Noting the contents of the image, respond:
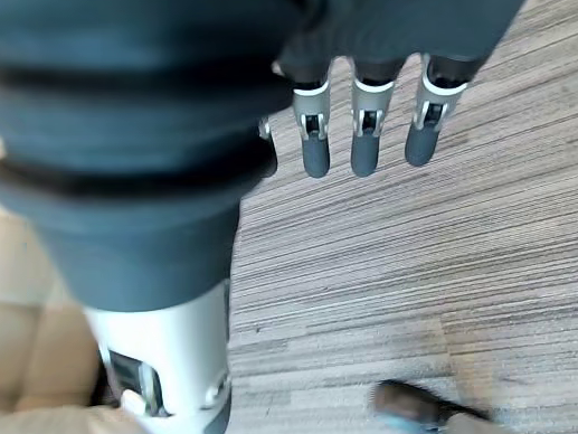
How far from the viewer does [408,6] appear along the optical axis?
0.178 ft

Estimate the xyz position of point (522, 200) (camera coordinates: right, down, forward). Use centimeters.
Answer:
(38.6, -2.6, 58.0)

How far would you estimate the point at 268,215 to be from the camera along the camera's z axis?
817 mm

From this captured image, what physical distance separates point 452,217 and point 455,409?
0.31m

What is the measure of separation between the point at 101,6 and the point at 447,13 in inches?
1.92

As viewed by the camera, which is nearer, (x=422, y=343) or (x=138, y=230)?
(x=138, y=230)

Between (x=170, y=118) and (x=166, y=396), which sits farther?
(x=166, y=396)

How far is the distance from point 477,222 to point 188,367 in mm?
621

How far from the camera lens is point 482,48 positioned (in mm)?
66

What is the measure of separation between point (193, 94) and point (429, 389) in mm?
624

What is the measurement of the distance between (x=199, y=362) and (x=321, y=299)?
612mm

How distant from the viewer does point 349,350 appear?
0.62 metres

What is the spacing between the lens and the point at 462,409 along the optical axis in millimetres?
517

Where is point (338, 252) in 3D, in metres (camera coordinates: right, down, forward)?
(0.100, 0.071, 0.701)

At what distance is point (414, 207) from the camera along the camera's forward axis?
66.1cm

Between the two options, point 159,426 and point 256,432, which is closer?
point 159,426

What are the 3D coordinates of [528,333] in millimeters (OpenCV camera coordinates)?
(358, 175, 510)

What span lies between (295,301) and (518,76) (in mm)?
589

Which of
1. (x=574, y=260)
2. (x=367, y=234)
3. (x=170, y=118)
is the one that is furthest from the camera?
(x=367, y=234)

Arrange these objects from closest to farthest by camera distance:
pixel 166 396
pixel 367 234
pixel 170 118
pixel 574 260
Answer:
pixel 170 118, pixel 166 396, pixel 574 260, pixel 367 234

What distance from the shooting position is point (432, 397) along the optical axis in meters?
0.54

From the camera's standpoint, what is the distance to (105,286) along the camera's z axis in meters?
0.06

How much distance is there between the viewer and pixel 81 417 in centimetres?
67.5
